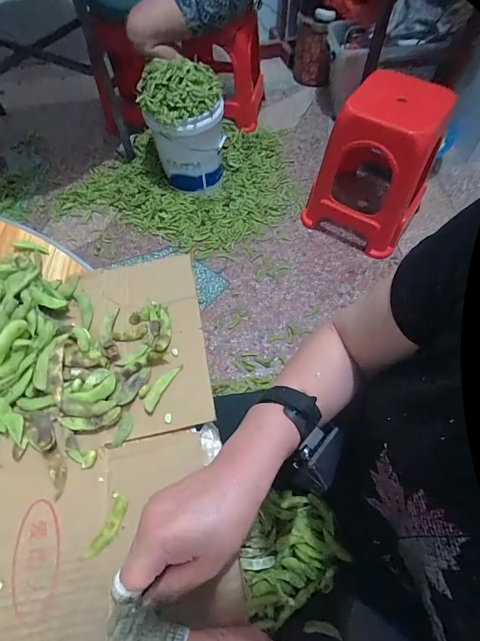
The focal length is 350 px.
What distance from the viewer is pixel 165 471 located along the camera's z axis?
354 millimetres

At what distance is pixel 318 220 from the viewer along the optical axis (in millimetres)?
1389

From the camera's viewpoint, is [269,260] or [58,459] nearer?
[58,459]

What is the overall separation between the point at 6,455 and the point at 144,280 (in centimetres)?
24.4

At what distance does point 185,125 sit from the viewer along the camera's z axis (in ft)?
4.033

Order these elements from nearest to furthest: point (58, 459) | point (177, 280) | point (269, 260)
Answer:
point (58, 459), point (177, 280), point (269, 260)

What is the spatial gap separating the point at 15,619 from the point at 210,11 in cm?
162.1

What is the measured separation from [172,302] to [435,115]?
3.545 feet

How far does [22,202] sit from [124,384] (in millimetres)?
1415

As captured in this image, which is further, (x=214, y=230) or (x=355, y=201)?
(x=355, y=201)

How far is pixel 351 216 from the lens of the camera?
1278mm

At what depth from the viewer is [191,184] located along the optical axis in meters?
1.468

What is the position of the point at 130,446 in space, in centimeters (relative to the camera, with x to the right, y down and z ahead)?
(-11.4, 13.1, 36.6)

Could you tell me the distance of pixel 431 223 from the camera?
1.414 metres

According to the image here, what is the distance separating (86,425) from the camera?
0.362 m

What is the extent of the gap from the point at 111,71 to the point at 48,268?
1.375m

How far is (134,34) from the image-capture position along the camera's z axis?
49.19 inches

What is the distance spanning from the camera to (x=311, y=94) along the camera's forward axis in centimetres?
185.1

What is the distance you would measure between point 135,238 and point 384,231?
37.44 inches

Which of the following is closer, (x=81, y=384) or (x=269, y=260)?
(x=81, y=384)

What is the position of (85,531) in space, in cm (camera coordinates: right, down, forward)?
(-14.4, 19.7, 32.8)

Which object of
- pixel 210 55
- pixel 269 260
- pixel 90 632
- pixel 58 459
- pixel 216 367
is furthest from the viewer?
pixel 210 55

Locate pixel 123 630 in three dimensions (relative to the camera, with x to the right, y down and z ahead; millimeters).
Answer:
(-76, 201, 228)
